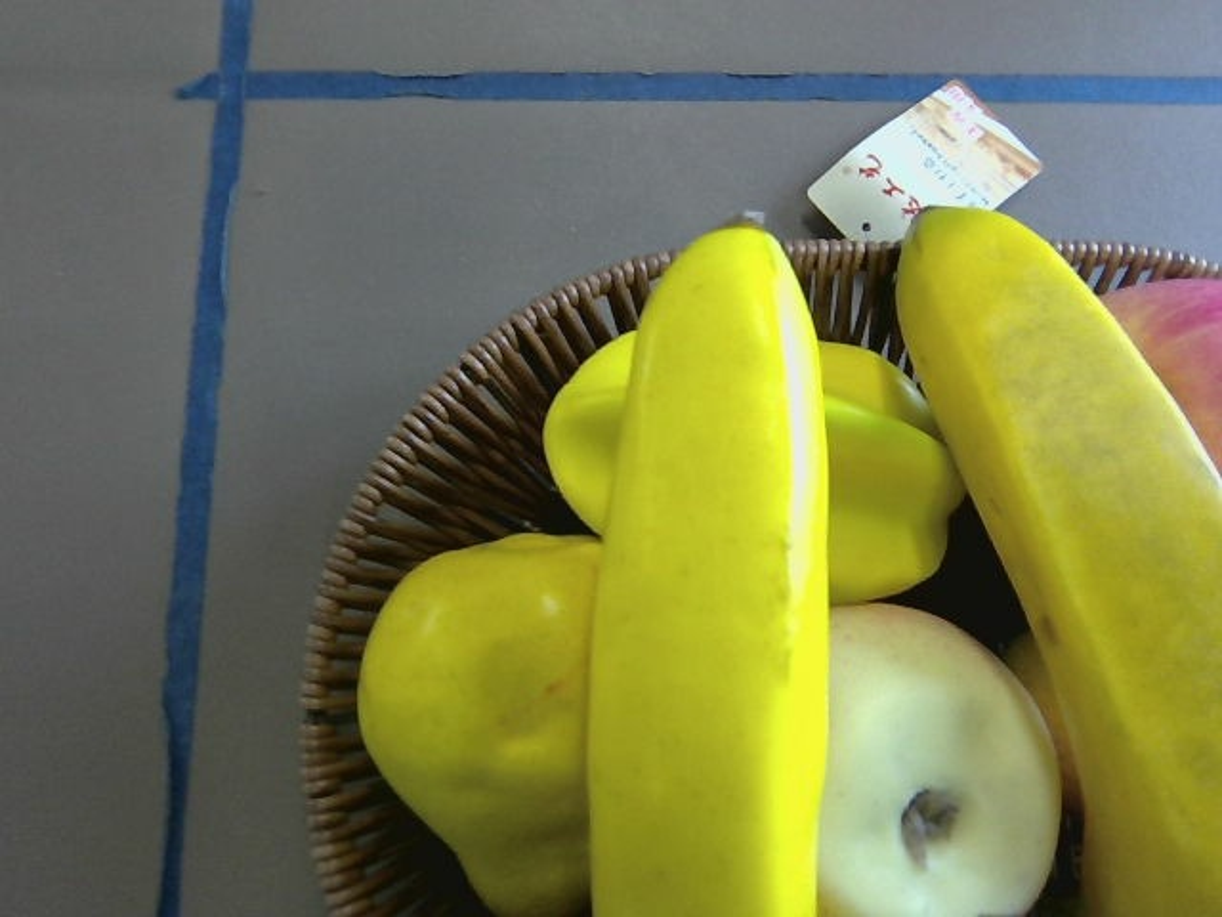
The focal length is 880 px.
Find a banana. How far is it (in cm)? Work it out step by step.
Location: (707, 746)
Endpoints: (602, 571), (825, 571)
Size in the image = 825 - 602 = 223 px
Real size ≈ 3.9 cm
Distance from the camera = focal length × real size / size in the image = 880 × 3.9 / 223 = 15.4 cm
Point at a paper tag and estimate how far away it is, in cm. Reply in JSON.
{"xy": [948, 153], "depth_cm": 28.0}
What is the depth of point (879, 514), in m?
0.199
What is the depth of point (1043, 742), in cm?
17.7
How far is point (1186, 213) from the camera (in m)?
0.287
